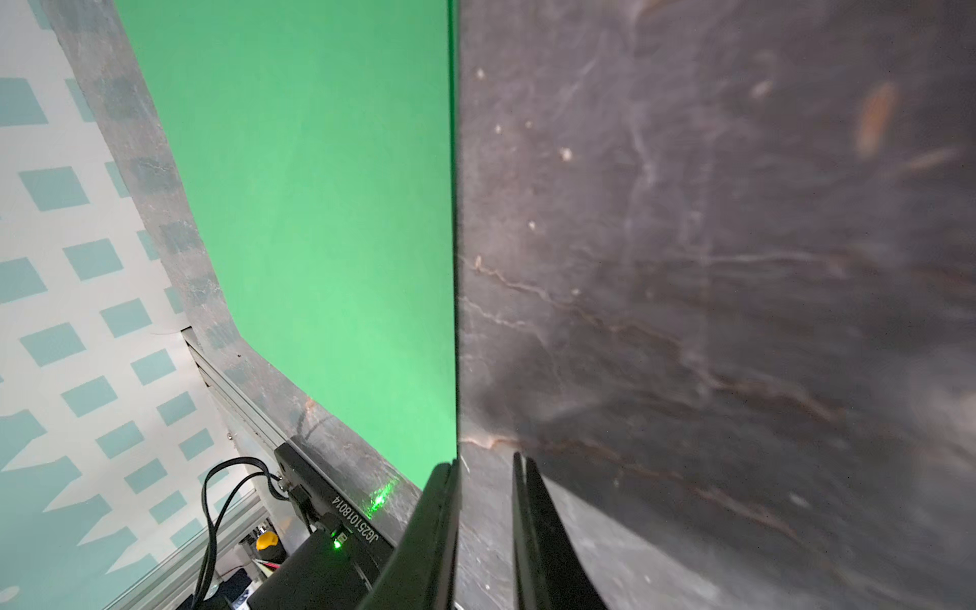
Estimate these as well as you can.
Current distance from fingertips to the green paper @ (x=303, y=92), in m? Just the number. 0.117
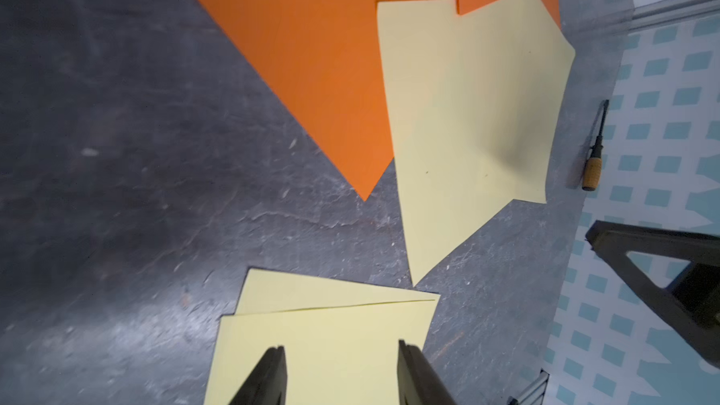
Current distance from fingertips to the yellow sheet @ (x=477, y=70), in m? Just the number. 0.242
